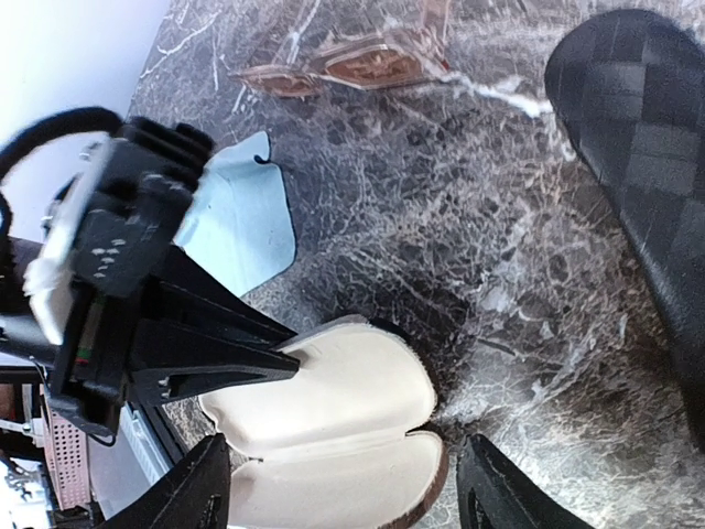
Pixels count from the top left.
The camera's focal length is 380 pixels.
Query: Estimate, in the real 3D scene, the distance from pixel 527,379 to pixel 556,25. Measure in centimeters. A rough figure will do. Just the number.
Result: 16
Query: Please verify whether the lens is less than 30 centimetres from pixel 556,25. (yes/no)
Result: Yes.
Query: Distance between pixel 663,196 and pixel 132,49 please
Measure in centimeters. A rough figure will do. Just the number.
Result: 76
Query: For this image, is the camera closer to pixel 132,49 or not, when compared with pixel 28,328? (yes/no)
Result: No.
